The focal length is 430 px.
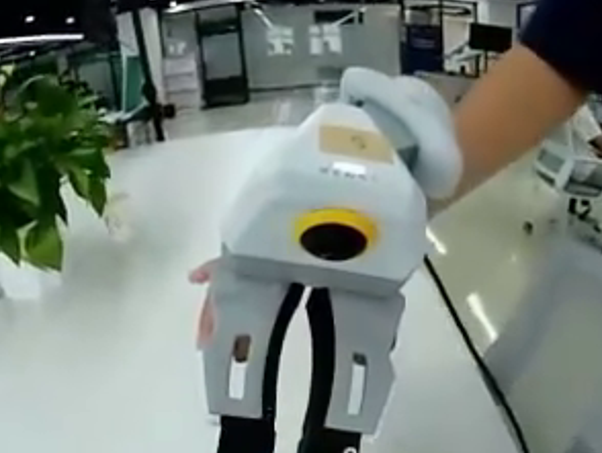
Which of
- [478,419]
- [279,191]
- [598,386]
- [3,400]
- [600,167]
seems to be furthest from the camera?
[600,167]

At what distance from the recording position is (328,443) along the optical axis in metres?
0.151

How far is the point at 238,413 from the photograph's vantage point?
15.4 cm

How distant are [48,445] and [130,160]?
1288mm

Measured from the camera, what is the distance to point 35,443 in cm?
33.3

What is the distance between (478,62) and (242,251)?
5.446m

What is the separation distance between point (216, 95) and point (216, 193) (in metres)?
5.620

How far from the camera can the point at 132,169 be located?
52.64 inches

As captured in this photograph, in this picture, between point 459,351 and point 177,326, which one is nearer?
point 459,351

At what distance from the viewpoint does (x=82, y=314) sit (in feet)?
1.815

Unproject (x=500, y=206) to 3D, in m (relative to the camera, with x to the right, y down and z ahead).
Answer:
(1.478, -0.202, 2.986)

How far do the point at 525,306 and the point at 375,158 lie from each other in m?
0.326

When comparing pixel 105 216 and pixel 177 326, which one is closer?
pixel 177 326

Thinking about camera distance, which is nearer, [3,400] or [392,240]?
[392,240]

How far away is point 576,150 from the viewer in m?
1.939

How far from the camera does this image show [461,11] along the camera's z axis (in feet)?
18.485

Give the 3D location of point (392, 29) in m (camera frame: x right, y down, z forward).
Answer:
(1.333, -2.942, 5.832)

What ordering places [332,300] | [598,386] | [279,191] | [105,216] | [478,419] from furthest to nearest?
1. [105,216]
2. [478,419]
3. [598,386]
4. [332,300]
5. [279,191]

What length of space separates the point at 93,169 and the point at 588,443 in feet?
2.217

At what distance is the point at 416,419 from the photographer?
35.3cm

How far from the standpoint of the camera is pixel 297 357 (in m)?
0.446

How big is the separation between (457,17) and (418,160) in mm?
6749

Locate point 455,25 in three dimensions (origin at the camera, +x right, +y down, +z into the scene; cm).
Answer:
(227.6, -308.1, 569.3)
